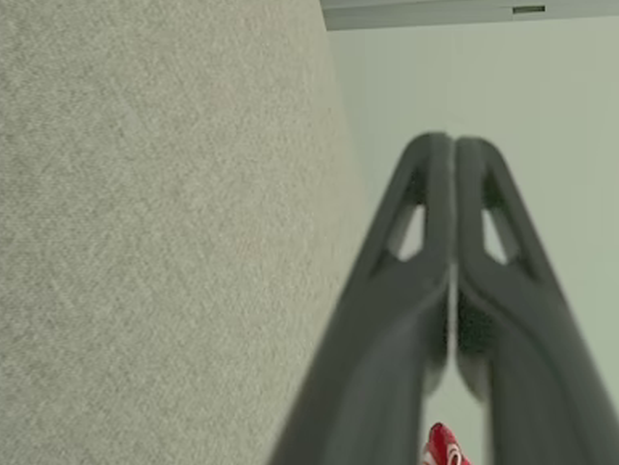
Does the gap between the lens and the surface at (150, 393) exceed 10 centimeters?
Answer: Yes.
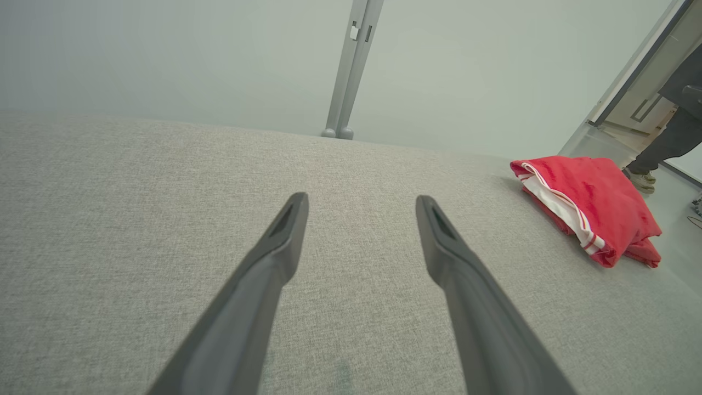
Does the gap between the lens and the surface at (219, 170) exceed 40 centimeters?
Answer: No.
